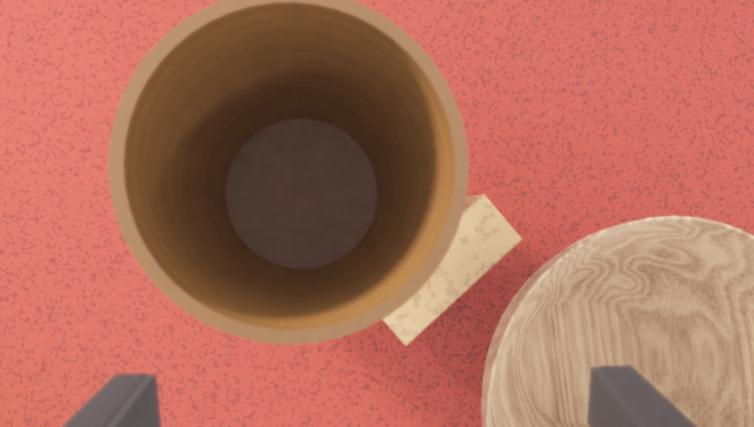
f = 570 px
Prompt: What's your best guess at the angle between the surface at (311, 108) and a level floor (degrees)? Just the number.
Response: 86

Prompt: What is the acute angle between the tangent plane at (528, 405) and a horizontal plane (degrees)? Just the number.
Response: 50

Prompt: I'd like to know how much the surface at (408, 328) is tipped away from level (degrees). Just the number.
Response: 0

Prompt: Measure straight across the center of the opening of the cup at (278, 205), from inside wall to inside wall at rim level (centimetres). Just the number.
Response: 8.5

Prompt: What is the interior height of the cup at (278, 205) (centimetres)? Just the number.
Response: 13.8

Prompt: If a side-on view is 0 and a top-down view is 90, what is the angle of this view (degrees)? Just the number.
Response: 83

